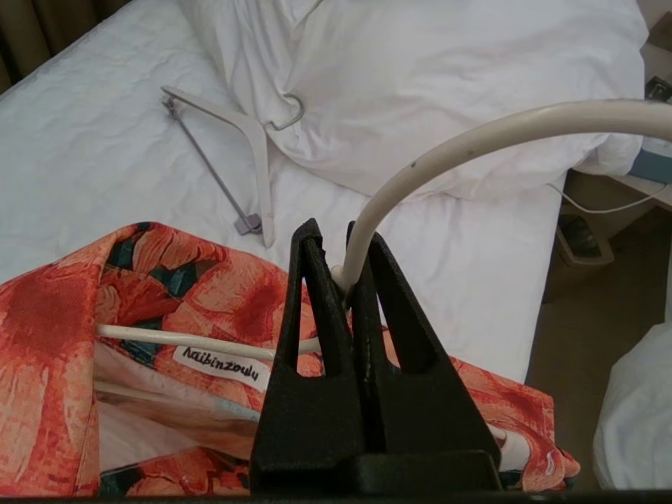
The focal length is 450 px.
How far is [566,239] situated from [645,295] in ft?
1.285

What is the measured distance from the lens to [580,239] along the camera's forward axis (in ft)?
4.863

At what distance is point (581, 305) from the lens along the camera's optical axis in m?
1.642

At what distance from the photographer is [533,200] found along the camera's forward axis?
107.9cm

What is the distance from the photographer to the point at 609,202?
4.512 ft

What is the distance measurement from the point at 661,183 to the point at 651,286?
41.0 centimetres

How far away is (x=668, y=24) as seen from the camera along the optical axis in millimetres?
1347

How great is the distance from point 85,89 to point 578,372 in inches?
63.57

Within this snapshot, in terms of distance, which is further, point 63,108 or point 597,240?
point 597,240

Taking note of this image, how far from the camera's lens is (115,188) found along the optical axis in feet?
2.746

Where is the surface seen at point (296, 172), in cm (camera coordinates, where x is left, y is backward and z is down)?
(8.6, -95.4, -16.9)

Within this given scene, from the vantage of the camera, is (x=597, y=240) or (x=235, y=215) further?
(x=597, y=240)

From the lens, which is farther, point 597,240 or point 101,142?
point 597,240

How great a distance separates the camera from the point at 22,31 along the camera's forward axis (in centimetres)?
139.6

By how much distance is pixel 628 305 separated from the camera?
1.664 metres

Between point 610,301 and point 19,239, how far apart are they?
1.818 meters

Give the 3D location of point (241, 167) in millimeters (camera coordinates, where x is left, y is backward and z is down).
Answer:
(199, -932, -177)
